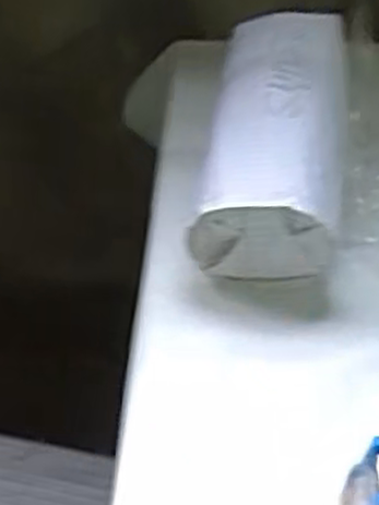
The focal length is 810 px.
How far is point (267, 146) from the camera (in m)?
0.61
